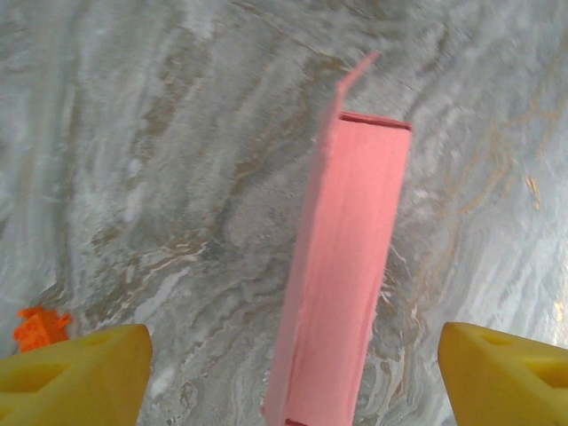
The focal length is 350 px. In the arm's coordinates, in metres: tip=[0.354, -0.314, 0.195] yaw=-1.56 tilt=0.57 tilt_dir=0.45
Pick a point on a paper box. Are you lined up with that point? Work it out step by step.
Paper box: pixel (346, 267)
Going straight down, the gripper lands at: (334, 298)
Offset right in the picture ≈ 0.005 m
Offset up in the picture ≈ 0.015 m
Picture right, in the arm's axes = (cos(yaw), sin(yaw)) = (cos(-1.56), sin(-1.56)) = (0.011, -1.000)
Picture up, in the arm's axes = (-sin(yaw), cos(yaw)) = (1.000, 0.011)
Move = offset right * picture right + offset up * picture up = 0.005 * (0.011, -1.000) + 0.015 * (1.000, 0.011) = (0.015, -0.005) m
Target = tip + move = (0.354, -0.314) + (0.015, -0.005) = (0.369, -0.319) m
Distance to move = sqrt(0.015^2 + (-0.005)^2) = 0.016 m
Lined up (within 0.02 m)? 0.016 < 0.02, so yes
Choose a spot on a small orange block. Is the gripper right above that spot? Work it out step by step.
Small orange block: pixel (37, 327)
Going straight down, the gripper lands at: (334, 298)
Offset right in the picture ≈ -0.277 m
Offset up in the picture ≈ -0.050 m
Picture right, in the arm's axes = (cos(yaw), sin(yaw)) = (cos(-1.56), sin(-1.56)) = (0.011, -1.000)
Picture up, in the arm's axes = (-sin(yaw), cos(yaw)) = (1.000, 0.011)
Move = offset right * picture right + offset up * picture up = -0.277 * (0.011, -1.000) + (-0.050) * (1.000, 0.011) = (-0.053, 0.276) m
Target = tip + move = (0.354, -0.314) + (-0.053, 0.276) = (0.301, -0.038) m
Distance to move = sqrt((-0.053)^2 + 0.276^2) = 0.281 m
Lined up (within 0.02 m)? 0.281 >= 0.02, so no
